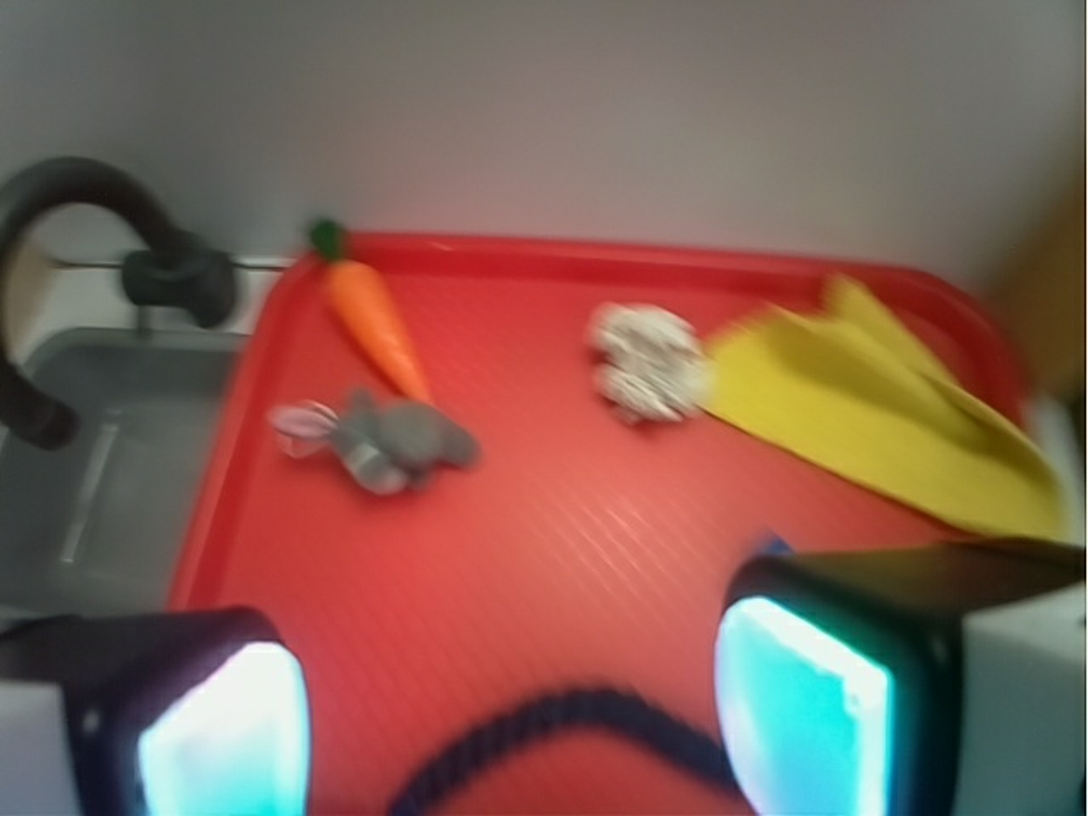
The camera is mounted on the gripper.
Depth estimate for the carrot, please. Answer: Looks like 29.6 cm.
Depth estimate for the yellow cloth, please. Answer: Looks like 28.1 cm.
Depth estimate for the red tray, please. Answer: Looks like 26.2 cm.
Depth estimate for the dark faucet, please. Answer: Looks like 22.3 cm.
Depth estimate for the crumpled white wad, please. Answer: Looks like 28.5 cm.
Depth estimate for the grey plush bunny, please. Answer: Looks like 24.6 cm.
I'd like to know the width of the crumpled white wad. Answer: Probably around 5.3 cm.
Need depth of the grey sink from the camera. Answer: Estimated at 28.9 cm.
